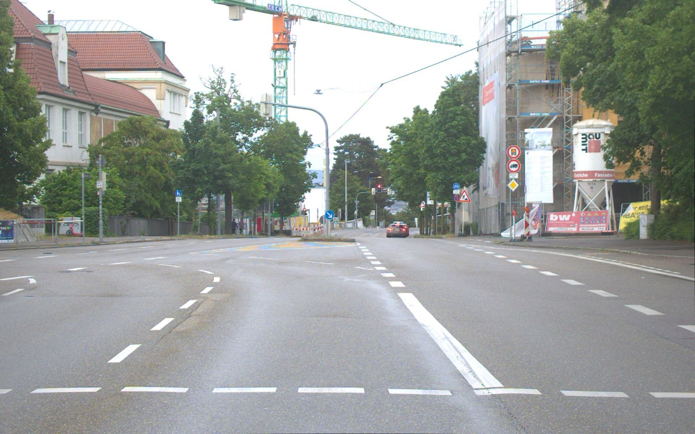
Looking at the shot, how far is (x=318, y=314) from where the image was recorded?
16.6 meters

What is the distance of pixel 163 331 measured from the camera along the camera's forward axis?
14594mm

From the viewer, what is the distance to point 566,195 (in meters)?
76.4

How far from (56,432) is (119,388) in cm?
196

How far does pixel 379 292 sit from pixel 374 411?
12.1 m

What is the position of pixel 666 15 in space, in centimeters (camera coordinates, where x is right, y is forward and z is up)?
(1074, 4146, 654)

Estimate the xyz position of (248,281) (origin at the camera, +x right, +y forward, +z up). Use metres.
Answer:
(-1.84, 23.49, -1.31)

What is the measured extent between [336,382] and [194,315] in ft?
21.3

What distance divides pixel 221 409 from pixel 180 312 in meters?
8.01

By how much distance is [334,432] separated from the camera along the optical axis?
820cm

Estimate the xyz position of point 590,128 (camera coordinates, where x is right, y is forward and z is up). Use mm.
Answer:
(14023, 70971, 4803)

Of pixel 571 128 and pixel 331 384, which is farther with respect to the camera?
pixel 571 128

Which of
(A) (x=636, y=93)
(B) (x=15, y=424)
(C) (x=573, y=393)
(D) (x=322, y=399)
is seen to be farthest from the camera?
(A) (x=636, y=93)

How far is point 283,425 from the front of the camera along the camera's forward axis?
8364 mm

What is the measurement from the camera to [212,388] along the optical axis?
1000 centimetres

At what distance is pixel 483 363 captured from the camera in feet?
38.5

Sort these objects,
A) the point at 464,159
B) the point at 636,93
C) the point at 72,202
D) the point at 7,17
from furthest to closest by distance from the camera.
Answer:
the point at 464,159, the point at 72,202, the point at 7,17, the point at 636,93

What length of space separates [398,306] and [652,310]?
374 centimetres

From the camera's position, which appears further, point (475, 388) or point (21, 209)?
point (21, 209)

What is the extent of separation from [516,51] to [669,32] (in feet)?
116

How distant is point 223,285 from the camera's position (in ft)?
73.5

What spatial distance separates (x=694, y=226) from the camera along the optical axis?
152 feet

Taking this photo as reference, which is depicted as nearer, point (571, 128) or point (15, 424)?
point (15, 424)
